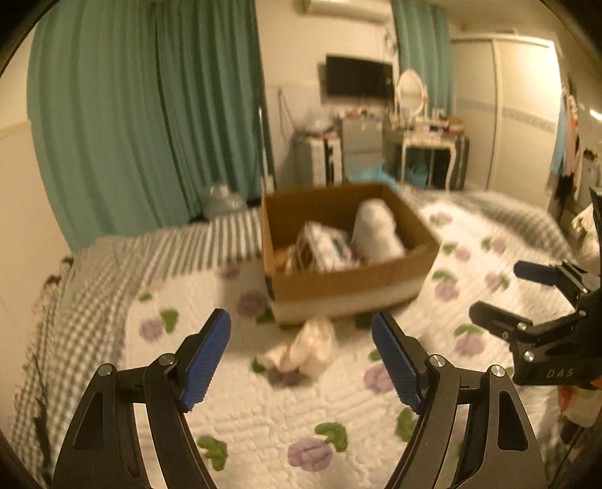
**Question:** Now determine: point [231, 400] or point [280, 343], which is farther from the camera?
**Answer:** Point [280, 343]

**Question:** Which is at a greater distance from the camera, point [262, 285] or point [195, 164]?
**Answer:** Point [195, 164]

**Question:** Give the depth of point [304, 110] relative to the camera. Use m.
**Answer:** 1.815 meters

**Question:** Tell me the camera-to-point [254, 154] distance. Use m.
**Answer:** 1.993 meters

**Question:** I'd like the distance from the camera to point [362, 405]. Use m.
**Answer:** 0.213 meters

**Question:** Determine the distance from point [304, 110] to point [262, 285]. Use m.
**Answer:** 1.975 meters

